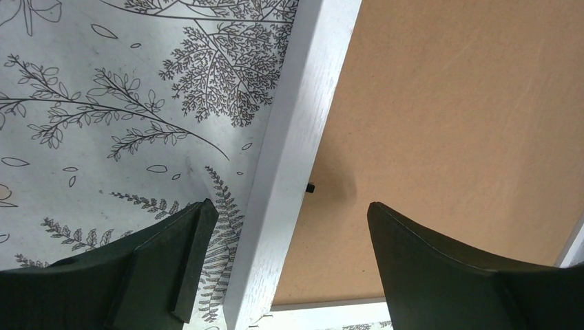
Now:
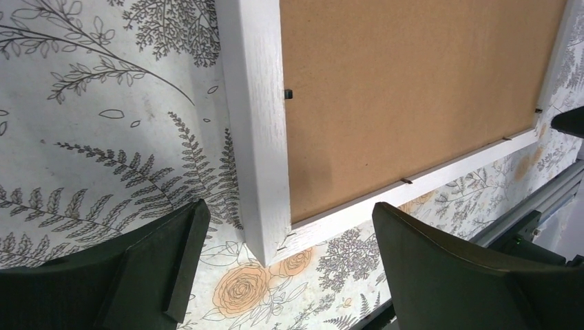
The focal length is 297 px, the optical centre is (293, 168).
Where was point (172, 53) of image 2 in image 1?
[212, 116]
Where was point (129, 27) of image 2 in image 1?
[177, 96]
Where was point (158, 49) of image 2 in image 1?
[199, 113]
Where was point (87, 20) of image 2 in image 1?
[143, 93]
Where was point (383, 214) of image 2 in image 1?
on the gripper
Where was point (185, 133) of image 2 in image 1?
[219, 185]
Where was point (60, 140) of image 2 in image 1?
[114, 190]
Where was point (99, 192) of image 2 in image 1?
hidden
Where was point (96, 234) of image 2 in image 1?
hidden
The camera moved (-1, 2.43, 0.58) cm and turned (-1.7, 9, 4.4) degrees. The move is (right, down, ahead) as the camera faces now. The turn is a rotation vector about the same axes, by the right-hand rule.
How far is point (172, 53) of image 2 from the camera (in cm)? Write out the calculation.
Same point in image 1: (212, 116)
Lens distortion: small
With the camera's turn undone = (212, 116) rotated by (1.7, -9, -4.4) degrees = (154, 112)
Parallax in y = 112 − 53 = 59 px
Pixels from centre = 112 − 168 = -56 px
Depth = (focal length × move down − pixels from centre × move ahead) / parallax = (297 × 2.43 − (-56) × 0.58) / 59 = (721.71 − (-32.48)) / 59 = 754.19 / 59 = 12.8 cm
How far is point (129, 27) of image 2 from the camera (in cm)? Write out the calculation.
Same point in image 1: (177, 96)
Lens distortion: small
With the camera's turn undone = (177, 96) rotated by (1.7, -9, -4.4) degrees = (112, 92)
Parallax in y = 92 − 27 = 65 px
Pixels from centre = 92 − 168 = -76 px
Depth = (focal length × move down − pixels from centre × move ahead) / parallax = (297 × 2.43 − (-76) × 0.58) / 65 = (721.71 − (-44.08)) / 65 = 765.79 / 65 = 11.8 cm
